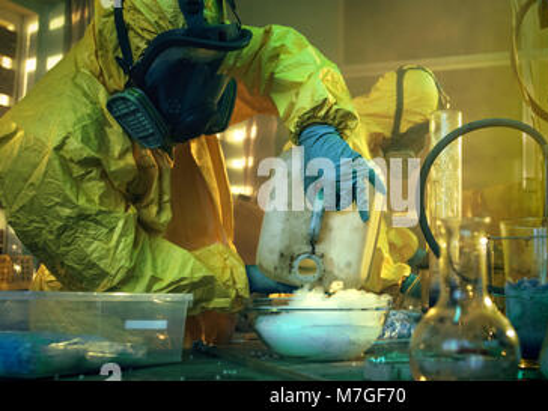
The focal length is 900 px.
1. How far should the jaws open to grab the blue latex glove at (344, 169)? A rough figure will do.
0.1m
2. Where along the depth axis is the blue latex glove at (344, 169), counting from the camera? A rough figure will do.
1.6m
